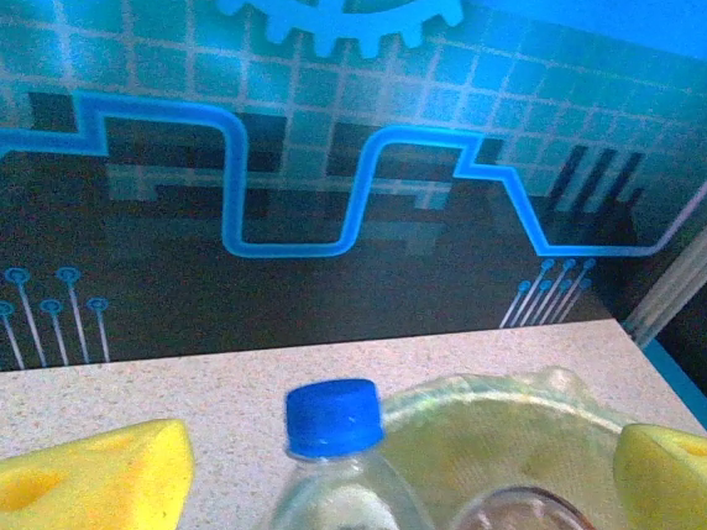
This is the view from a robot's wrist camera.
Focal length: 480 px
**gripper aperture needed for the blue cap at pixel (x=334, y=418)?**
It's about 3.0 cm across.

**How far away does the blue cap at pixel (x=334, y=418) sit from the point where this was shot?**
14.9 cm, roughly.

